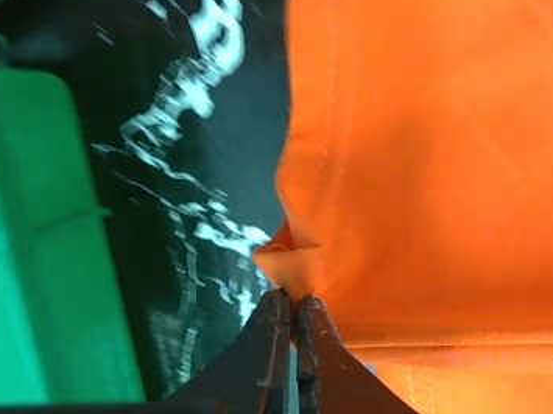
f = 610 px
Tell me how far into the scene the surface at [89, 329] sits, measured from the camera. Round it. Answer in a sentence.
The depth is 20 cm.

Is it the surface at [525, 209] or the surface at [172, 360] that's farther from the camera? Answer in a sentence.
The surface at [172, 360], it's more distant.

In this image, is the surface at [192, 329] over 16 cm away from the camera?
yes

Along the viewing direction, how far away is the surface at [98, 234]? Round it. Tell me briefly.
22 cm or so.

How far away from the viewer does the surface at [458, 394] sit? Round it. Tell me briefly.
About 18 cm from the camera.

